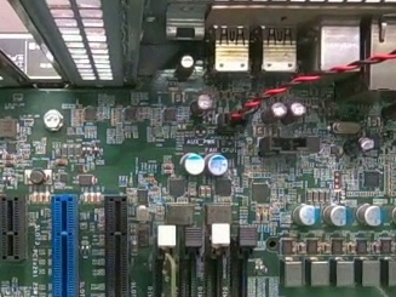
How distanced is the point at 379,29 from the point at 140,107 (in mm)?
90

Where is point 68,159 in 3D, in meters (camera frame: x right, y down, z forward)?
(-0.052, 0.004, 0.186)

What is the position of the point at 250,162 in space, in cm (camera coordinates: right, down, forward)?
(2.1, 0.6, 19.6)

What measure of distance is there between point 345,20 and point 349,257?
3.62 inches

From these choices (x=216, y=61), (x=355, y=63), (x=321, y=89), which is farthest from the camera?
(x=321, y=89)

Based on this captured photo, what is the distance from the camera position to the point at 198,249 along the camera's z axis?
17.6 cm

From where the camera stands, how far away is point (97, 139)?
0.19 meters

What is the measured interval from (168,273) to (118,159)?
50 millimetres

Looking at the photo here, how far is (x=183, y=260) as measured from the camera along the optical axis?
18.7 cm

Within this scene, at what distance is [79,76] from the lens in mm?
171

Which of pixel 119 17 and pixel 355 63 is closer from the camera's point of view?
pixel 119 17

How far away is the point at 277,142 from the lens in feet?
0.62

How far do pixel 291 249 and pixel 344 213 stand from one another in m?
0.03

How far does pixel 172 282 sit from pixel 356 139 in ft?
0.31

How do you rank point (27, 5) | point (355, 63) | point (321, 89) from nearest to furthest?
1. point (27, 5)
2. point (355, 63)
3. point (321, 89)

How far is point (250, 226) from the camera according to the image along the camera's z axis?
180 mm

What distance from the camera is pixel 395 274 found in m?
0.20

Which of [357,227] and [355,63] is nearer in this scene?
[355,63]

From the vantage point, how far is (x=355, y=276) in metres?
0.20

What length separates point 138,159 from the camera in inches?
7.49

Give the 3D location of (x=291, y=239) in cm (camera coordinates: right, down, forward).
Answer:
(3.7, 3.7, 19.6)

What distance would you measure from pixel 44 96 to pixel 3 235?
0.06 m
